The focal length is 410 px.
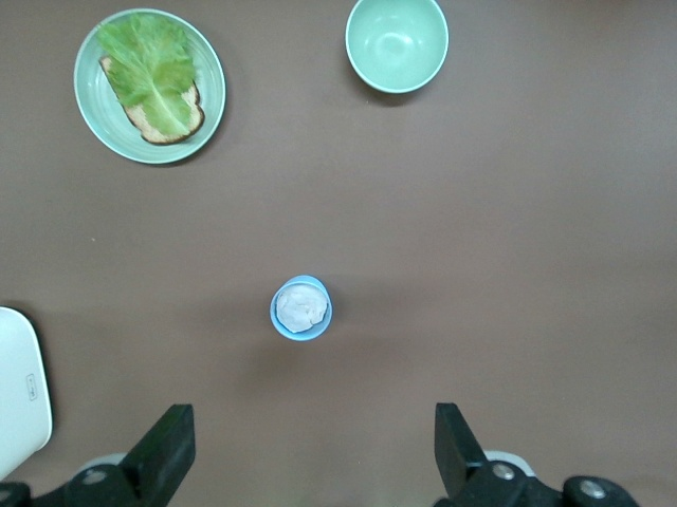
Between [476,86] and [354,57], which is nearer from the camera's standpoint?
[354,57]

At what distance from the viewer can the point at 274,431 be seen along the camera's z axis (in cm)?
65.7

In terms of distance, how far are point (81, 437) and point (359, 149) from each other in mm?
625

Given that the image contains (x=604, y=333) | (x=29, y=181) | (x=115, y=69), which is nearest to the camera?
(x=115, y=69)

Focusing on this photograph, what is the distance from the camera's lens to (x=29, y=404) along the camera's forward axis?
58.4 centimetres

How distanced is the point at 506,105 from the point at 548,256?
0.781 feet

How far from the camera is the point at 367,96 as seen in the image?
1.921 feet

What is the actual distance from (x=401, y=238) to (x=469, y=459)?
0.515m

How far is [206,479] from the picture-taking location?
665 millimetres

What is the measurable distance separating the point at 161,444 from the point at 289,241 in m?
0.497

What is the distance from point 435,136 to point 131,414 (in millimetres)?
634

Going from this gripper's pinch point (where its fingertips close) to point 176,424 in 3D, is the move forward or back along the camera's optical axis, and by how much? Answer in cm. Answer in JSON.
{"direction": "back", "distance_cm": 3.1}

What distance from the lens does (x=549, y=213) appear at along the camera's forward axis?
24.50 inches

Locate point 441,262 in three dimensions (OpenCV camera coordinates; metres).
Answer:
(0.152, 0.007, 0.627)

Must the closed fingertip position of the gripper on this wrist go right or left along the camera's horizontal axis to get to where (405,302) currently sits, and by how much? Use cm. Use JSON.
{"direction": "right", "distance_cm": 10.9}

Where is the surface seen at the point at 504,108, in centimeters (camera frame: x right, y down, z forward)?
(23.7, -21.9, 59.6)

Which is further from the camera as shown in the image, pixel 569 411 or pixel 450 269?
pixel 569 411

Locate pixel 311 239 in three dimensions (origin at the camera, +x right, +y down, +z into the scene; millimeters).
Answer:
(-45, -28, 613)

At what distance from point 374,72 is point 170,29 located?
0.278m

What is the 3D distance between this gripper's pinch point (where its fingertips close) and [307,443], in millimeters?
555

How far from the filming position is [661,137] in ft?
2.008

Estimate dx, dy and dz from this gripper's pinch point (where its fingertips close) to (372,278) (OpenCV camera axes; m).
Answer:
(0.058, -0.031, 0.462)

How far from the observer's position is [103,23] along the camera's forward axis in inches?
20.80

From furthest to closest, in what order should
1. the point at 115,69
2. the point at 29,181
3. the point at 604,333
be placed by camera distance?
the point at 604,333, the point at 29,181, the point at 115,69

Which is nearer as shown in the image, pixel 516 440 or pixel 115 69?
pixel 115 69

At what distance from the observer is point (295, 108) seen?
584 millimetres

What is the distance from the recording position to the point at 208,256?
61.1 centimetres
